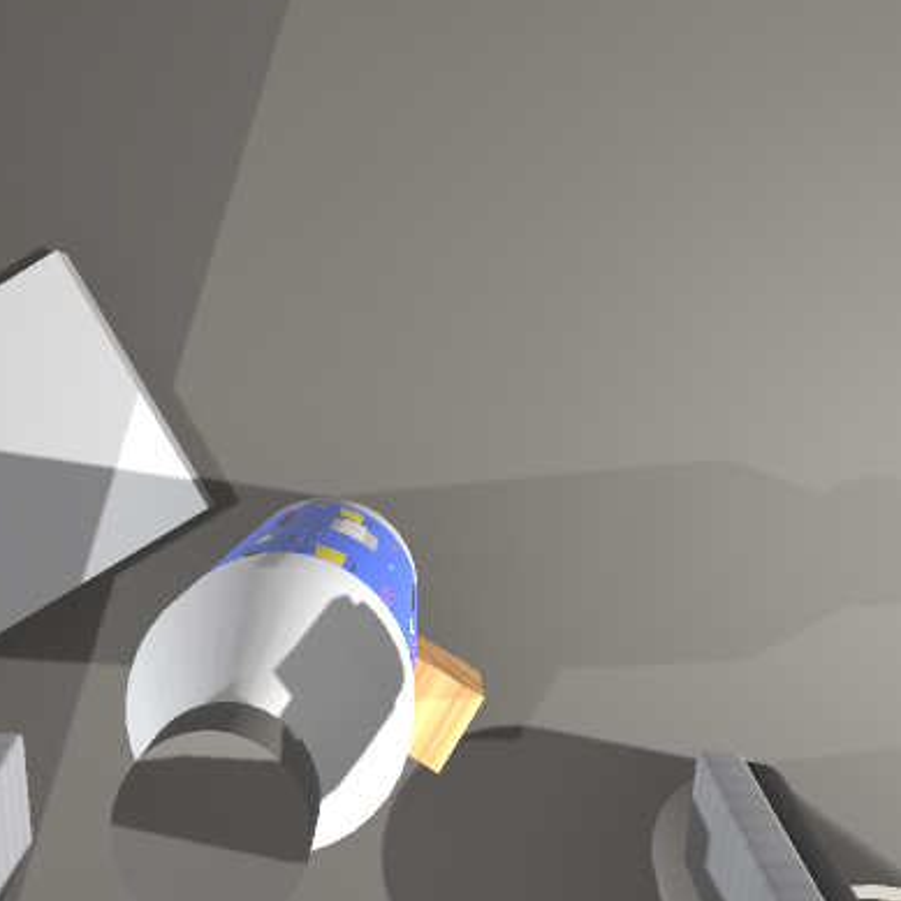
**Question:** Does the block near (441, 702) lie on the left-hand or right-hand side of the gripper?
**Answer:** Right.

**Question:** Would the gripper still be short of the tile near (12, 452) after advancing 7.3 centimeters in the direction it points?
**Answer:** Yep.

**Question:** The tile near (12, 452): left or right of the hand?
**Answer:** Left.

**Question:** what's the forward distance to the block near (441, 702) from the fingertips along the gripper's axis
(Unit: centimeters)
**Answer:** 13.7 centimeters.

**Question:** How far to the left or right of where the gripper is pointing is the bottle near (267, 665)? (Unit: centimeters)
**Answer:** Left: 1.6 centimeters.

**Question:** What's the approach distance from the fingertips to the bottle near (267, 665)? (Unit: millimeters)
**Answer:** 36 millimeters.

